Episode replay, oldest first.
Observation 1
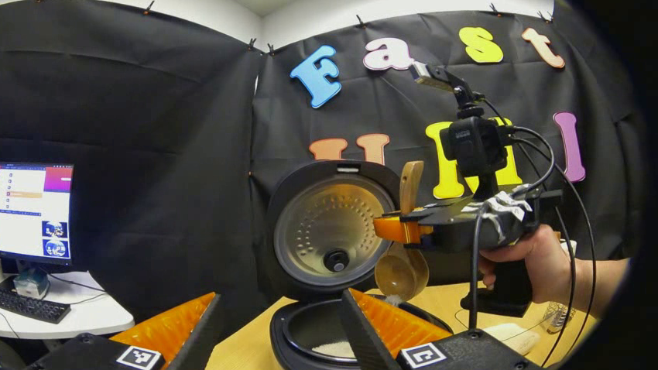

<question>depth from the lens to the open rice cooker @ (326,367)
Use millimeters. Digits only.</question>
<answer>178</answer>
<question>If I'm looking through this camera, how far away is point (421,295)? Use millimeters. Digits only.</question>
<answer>665</answer>
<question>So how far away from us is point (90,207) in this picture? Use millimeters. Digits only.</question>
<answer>479</answer>
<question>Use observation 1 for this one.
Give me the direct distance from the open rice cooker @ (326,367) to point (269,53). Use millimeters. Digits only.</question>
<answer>1384</answer>
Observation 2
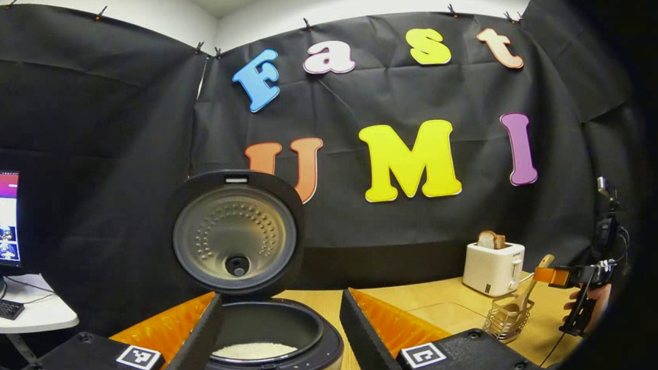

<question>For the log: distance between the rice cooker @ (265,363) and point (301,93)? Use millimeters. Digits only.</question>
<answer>953</answer>
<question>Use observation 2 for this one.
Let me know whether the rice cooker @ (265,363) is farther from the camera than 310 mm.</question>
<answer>no</answer>
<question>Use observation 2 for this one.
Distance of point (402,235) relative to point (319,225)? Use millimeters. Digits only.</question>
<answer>284</answer>
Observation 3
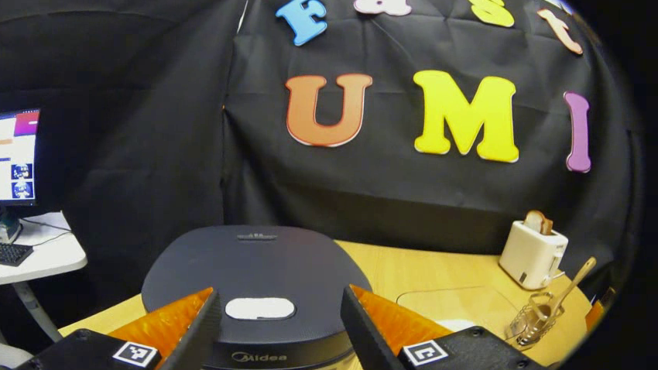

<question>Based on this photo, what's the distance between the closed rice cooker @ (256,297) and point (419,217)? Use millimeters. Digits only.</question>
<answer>639</answer>
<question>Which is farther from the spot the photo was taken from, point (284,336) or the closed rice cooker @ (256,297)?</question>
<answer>closed rice cooker @ (256,297)</answer>
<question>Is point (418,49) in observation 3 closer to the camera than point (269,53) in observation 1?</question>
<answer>yes</answer>
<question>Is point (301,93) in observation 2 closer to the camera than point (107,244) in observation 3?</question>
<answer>no</answer>
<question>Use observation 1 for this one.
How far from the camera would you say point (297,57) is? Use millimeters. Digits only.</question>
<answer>1032</answer>
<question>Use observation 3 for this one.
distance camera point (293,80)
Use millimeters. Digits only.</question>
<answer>818</answer>
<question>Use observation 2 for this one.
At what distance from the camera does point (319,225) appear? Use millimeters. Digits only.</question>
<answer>833</answer>
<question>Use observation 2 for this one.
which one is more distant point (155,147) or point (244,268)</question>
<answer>point (155,147)</answer>
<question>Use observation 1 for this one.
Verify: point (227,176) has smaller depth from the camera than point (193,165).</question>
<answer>no</answer>
